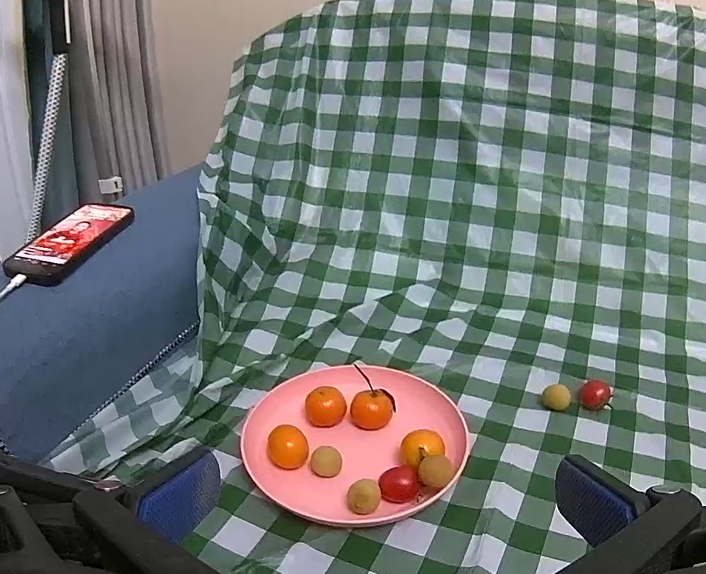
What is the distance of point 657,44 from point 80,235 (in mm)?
772

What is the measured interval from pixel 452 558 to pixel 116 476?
11.33 inches

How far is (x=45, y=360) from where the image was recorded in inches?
15.19

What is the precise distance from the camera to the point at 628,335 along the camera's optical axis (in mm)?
563

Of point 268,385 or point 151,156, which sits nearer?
point 268,385

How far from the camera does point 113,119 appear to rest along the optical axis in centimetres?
98.0

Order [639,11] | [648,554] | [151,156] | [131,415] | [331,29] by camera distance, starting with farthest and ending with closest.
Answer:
[151,156]
[331,29]
[639,11]
[131,415]
[648,554]

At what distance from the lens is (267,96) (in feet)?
2.433

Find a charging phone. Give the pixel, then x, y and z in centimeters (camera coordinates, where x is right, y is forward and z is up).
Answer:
(71, 240), at (-29.0, 47.6, 5.3)

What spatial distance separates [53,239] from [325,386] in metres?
0.323

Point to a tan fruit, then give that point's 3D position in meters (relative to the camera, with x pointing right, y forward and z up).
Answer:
[554, 396], at (0.199, 0.477, -0.106)

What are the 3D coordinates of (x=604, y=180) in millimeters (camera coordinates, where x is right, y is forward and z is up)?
(338, 636, 152)

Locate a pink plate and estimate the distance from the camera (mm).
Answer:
[262, 424], 459 mm

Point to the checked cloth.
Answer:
(601,182)

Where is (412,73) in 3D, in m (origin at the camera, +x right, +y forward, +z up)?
(0.082, 0.710, 0.314)

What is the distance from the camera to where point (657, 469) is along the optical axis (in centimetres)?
38.9

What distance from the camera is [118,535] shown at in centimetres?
6.9

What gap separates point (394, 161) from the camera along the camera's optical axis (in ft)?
2.377

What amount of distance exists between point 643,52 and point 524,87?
18.7cm

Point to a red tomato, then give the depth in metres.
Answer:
(594,394), 0.468 metres

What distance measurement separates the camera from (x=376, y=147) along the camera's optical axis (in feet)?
2.399

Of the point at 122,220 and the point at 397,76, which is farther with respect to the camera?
the point at 397,76
